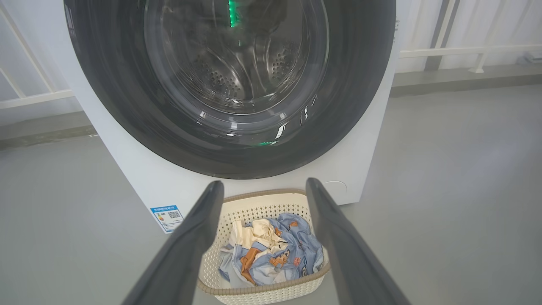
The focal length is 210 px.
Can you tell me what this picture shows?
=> A gripper reaches towards a cream basket of blue, cream and orange-brown fabric in front of a white front-loading washing machine.
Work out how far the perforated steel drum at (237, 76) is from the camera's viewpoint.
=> About 416 millimeters.
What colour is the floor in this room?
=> The floor is grey.
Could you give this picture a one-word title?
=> Laundry
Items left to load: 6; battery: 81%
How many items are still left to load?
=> 6 items
